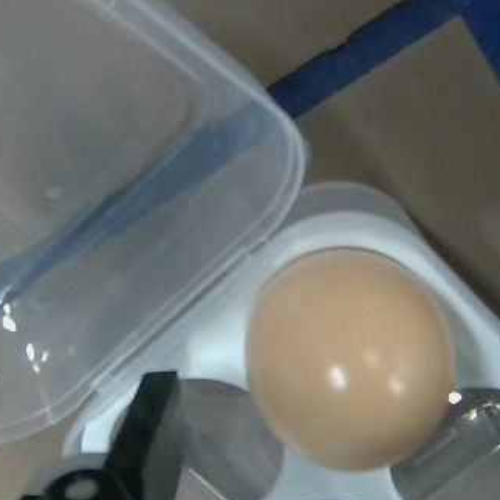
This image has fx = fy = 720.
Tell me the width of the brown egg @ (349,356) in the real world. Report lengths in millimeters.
Somewhere near 40 millimeters.
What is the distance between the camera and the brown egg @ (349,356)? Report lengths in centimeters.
Maybe 13.1 centimeters.
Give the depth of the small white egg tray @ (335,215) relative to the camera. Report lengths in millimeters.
Looks like 149 millimeters.
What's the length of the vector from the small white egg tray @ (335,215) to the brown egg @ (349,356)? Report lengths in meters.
roughly 0.031 meters
